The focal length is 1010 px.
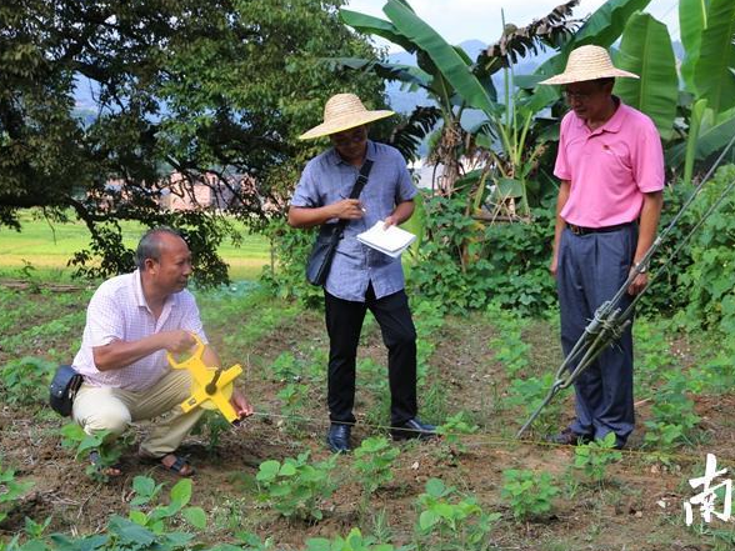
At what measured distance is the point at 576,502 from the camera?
3.99 meters

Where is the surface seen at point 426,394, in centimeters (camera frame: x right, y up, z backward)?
(37, -74, -624)

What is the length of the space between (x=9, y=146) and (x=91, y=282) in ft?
7.22

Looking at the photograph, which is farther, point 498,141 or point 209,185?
point 209,185

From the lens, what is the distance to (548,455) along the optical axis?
4.83 metres

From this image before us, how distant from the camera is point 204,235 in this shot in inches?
671

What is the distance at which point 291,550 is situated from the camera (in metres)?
3.49

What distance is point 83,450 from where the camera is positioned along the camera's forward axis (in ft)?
13.0

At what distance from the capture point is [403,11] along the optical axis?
456 inches

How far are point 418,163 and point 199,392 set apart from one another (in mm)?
11750

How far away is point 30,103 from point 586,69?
421 inches

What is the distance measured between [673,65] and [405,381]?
7297 millimetres

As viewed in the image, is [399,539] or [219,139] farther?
[219,139]

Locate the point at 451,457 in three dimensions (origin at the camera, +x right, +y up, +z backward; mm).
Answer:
(391, -845, -4655)

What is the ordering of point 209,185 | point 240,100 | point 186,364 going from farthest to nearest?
1. point 209,185
2. point 240,100
3. point 186,364

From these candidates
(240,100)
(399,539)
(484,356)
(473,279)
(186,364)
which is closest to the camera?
(399,539)

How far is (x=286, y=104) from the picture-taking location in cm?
1417

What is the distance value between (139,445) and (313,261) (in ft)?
4.01

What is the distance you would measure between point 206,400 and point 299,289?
667 cm

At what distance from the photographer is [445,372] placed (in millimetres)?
7292

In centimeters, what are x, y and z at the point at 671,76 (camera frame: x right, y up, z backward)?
(334, 218, -1102)

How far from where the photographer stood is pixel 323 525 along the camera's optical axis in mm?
3752

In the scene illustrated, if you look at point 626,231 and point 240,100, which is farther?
point 240,100
